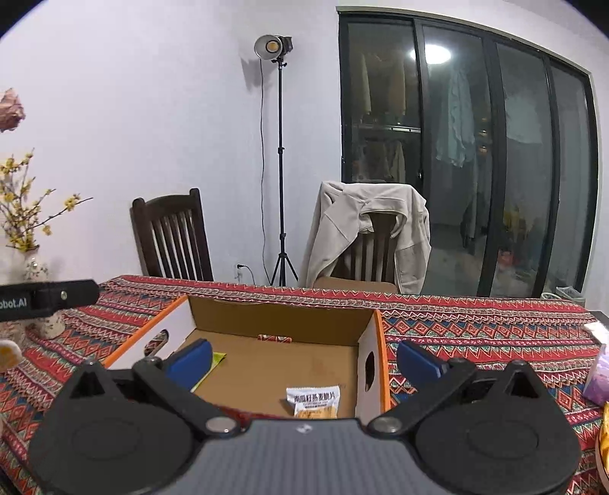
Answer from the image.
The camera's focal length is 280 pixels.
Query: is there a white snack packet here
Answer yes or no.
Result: yes
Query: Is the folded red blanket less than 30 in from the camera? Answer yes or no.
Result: This photo doesn't show any folded red blanket.
